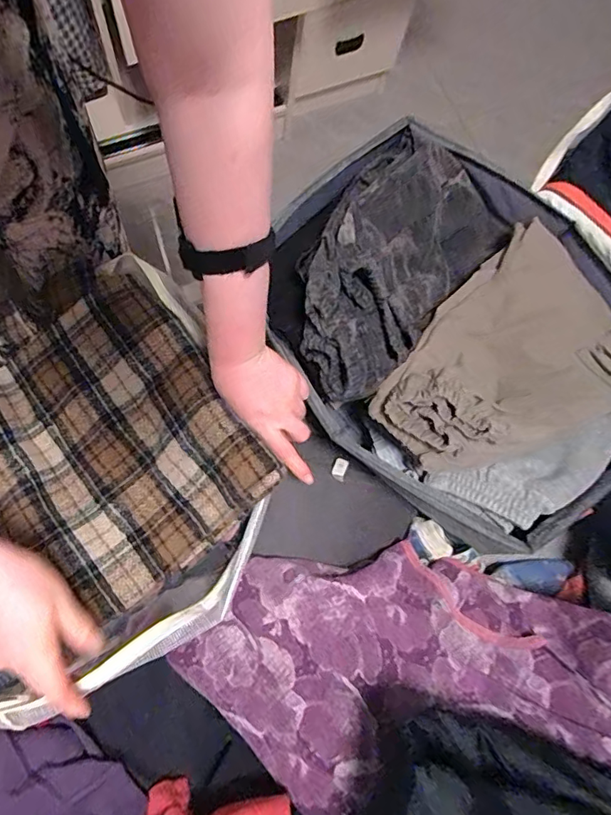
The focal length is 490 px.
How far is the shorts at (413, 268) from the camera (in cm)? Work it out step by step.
Edges: (466, 169), (301, 358)
Real size ≈ 28.2 cm
Size in pixels = √((466 - 301)² + (358 - 169)²) = 251 px
Depth = focal length × real size / size in pixels = 490 × 28.2 / 251 = 55.1 cm
